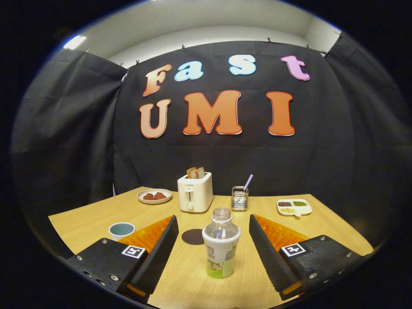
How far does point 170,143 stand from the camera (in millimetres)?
885

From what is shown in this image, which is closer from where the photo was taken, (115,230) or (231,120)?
(115,230)

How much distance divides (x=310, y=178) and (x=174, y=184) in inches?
33.37

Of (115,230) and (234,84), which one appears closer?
(115,230)

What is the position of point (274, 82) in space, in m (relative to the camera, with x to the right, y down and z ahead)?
(0.413, -0.515, 0.690)

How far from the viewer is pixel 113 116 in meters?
1.083

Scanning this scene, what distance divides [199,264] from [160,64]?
152.2 cm

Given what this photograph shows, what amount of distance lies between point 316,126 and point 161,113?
3.262ft

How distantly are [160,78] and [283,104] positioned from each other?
944mm

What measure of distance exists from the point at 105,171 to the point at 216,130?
998 mm

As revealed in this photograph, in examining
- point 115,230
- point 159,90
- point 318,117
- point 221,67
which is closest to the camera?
point 115,230

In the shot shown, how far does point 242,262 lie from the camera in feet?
0.744

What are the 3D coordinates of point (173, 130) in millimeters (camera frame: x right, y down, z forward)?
(-211, -175, 875)

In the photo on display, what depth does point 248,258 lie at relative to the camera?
0.782ft

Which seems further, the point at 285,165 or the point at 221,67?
the point at 221,67

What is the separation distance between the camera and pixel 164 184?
0.925 m

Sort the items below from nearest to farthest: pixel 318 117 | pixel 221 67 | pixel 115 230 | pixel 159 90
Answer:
pixel 115 230 < pixel 318 117 < pixel 221 67 < pixel 159 90

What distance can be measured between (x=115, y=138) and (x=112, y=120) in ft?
0.684

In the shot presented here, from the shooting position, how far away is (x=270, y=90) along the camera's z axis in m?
0.698

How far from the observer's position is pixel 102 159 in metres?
0.964

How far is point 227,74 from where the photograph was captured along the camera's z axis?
777 mm

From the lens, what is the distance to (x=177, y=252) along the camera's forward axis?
0.279 meters

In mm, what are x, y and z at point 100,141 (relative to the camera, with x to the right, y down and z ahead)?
(-920, -140, 957)
